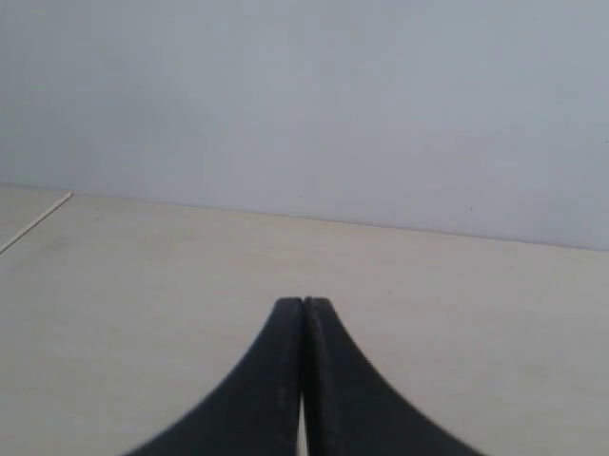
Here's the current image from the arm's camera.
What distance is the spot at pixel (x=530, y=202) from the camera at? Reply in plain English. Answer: About 68.5 cm.
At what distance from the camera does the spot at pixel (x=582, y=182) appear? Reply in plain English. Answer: I'd estimate 66.6 cm.
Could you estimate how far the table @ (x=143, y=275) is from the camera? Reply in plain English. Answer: It's about 54.1 cm away.
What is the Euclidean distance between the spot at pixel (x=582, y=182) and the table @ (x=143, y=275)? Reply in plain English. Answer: Approximately 60.2 cm.
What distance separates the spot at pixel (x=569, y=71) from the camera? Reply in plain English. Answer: It's roughly 59.3 cm from the lens.
